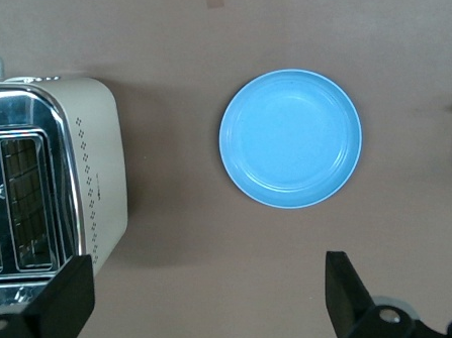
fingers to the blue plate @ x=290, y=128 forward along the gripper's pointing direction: 40 cm
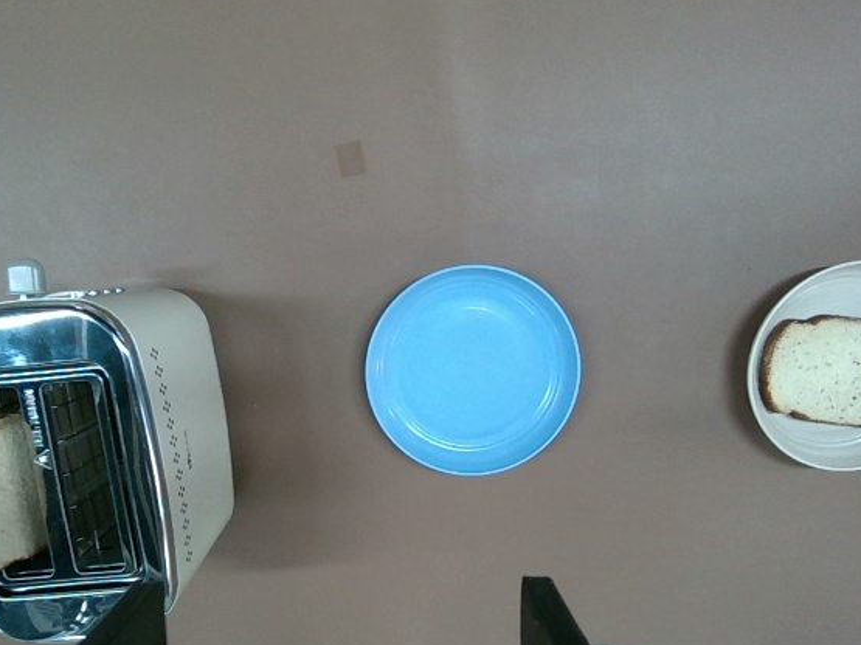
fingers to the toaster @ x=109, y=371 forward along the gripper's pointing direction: 24 cm
